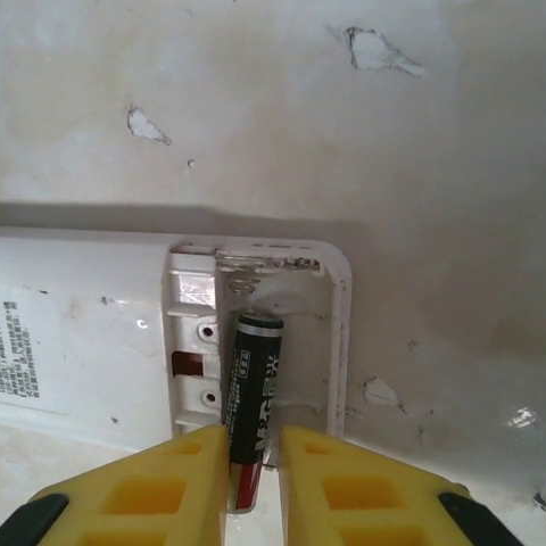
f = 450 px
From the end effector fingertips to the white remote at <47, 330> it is five centimetres.
